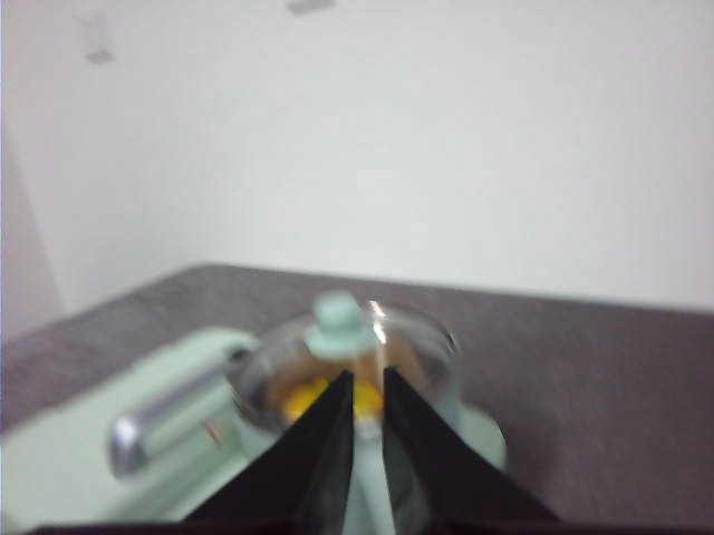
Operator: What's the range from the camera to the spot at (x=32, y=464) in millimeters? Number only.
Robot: 369
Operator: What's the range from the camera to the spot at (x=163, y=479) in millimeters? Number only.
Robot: 345
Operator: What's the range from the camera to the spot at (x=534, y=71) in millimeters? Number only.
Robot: 652
